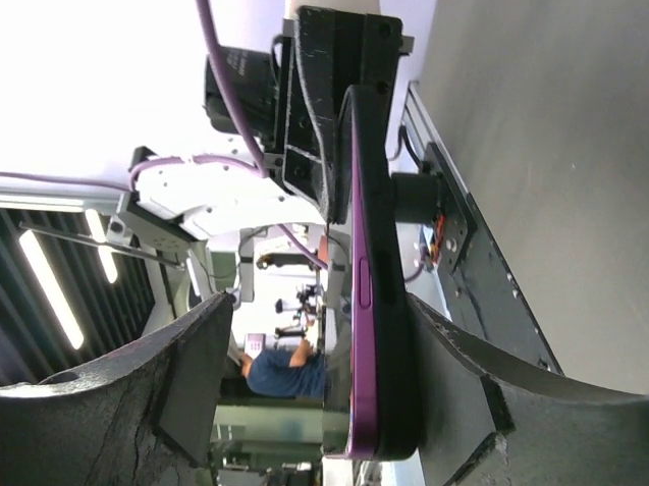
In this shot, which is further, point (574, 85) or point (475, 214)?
point (475, 214)

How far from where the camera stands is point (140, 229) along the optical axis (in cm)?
48.9

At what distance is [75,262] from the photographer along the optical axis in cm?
326.6

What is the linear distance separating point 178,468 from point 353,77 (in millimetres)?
207

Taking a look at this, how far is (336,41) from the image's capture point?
224mm

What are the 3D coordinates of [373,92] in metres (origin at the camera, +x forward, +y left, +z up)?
(0.170, -0.021, 0.064)

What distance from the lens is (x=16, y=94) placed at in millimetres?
703

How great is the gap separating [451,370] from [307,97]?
166mm

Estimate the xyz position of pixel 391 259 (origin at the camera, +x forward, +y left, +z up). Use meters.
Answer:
(0.130, -0.022, -0.005)

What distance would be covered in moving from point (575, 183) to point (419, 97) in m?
0.441

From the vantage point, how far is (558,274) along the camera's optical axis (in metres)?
0.264

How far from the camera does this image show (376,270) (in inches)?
5.01

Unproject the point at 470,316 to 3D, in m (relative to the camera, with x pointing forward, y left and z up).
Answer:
(0.389, -0.143, -0.072)

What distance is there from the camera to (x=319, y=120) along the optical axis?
20.4 cm

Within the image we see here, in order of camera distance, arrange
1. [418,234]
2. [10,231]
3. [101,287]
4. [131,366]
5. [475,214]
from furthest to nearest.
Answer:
[101,287] > [10,231] > [418,234] > [475,214] > [131,366]

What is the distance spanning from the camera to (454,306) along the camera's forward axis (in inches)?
16.88

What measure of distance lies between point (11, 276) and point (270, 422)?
2789 mm

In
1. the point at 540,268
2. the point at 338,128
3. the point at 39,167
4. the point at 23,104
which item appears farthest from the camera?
the point at 39,167

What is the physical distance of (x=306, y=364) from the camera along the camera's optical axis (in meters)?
2.811

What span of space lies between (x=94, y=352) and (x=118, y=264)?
2.761 feet

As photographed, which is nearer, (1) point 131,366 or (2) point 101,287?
(1) point 131,366

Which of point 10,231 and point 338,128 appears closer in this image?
point 338,128

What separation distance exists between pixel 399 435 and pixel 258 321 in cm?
364.0
